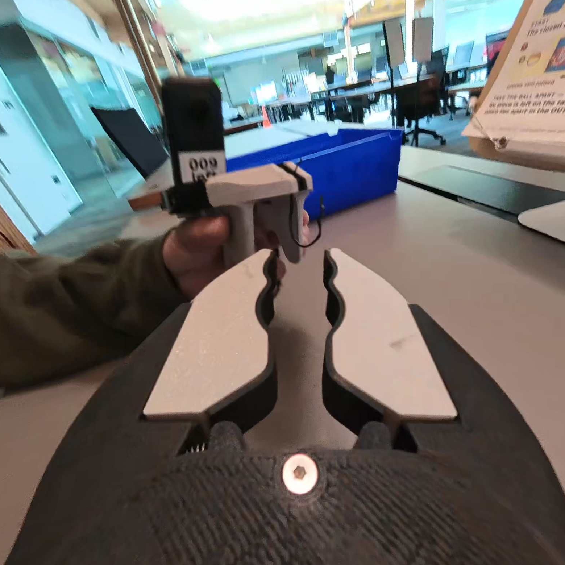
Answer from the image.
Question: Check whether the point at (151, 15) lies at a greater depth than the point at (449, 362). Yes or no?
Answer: Yes.

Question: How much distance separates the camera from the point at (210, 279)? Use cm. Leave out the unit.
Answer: 24.0

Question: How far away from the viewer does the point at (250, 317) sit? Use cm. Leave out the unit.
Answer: 9.0

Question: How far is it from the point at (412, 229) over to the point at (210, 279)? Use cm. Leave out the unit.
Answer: 28.1

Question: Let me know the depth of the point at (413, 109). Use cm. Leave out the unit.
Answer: 305.6

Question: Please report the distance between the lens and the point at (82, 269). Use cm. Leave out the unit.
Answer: 27.5

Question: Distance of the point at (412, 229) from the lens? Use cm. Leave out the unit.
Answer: 38.0

